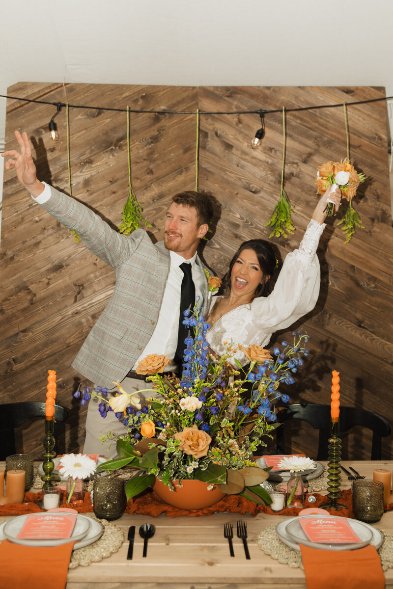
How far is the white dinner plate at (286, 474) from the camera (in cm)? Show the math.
Edges: (258, 465), (323, 465)
Physical size across the line of sight: about 21.4 cm
Apparent size = 323 - 258 = 65 px
Focal length: about 500 px
Distance from the camera = focal length * physical size / apparent size = 500 * 21.4 / 65 = 164.6 cm
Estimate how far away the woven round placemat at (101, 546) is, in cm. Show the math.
Edges: (109, 522), (69, 568)
Physical size across the line of sight: about 14.3 cm
Apparent size = sqrt((109 - 69)^2 + (568 - 522)^2) = 61 px
Distance from the camera = focal length * physical size / apparent size = 500 * 14.3 / 61 = 117.2 cm
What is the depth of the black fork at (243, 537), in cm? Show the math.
Edges: (242, 520), (246, 559)
Physical size across the line of sight: about 9.8 cm
Apparent size = sqrt((246 - 242)^2 + (559 - 520)^2) = 39 px
Distance from the camera = focal length * physical size / apparent size = 500 * 9.8 / 39 = 125.6 cm
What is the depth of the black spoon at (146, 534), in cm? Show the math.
Edges: (153, 525), (142, 556)
Physical size across the line of sight: about 8.2 cm
Apparent size = sqrt((153 - 142)^2 + (556 - 525)^2) = 33 px
Distance from the camera = focal length * physical size / apparent size = 500 * 8.2 / 33 = 124.2 cm
